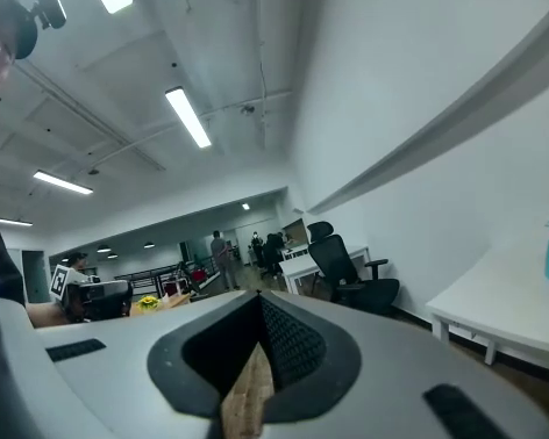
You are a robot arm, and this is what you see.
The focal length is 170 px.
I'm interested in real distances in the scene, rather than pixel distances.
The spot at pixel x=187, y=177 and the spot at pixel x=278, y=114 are 2.4 m apart.
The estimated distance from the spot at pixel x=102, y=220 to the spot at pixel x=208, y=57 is 4.7 m.
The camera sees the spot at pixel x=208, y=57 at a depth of 1.5 m.
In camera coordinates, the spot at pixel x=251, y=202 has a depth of 5.3 m.
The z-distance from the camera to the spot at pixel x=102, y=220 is 3.4 m.
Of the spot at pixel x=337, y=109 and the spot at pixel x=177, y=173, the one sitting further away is the spot at pixel x=177, y=173.
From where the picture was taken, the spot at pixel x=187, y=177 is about 3.6 m away.
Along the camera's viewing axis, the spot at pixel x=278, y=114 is 2.6 m out.
